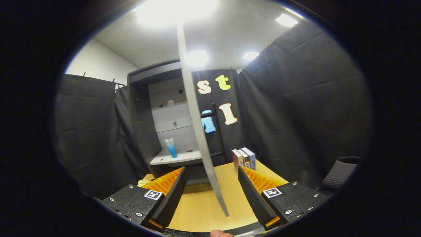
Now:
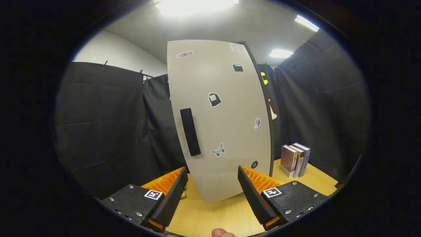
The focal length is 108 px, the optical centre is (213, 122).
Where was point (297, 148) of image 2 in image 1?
[243, 153]
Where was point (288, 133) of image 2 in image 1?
[250, 136]
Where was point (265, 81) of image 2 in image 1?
[228, 86]
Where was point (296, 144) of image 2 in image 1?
[244, 148]
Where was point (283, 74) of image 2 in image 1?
[246, 78]
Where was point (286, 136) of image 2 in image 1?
[248, 139]
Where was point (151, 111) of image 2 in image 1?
[122, 118]
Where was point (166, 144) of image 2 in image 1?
[135, 148]
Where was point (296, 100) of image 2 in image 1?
[256, 104]
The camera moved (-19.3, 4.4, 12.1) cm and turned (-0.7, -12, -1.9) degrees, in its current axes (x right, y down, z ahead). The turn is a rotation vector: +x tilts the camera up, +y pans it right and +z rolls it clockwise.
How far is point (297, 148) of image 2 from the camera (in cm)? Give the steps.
In image 1: (243, 153)
Lens distortion: too large to triangulate
Depth by eye ≈ 49.0 cm
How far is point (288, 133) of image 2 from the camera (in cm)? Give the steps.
In image 1: (250, 136)
Lens distortion: too large to triangulate
Depth by eye ≈ 113.9 cm
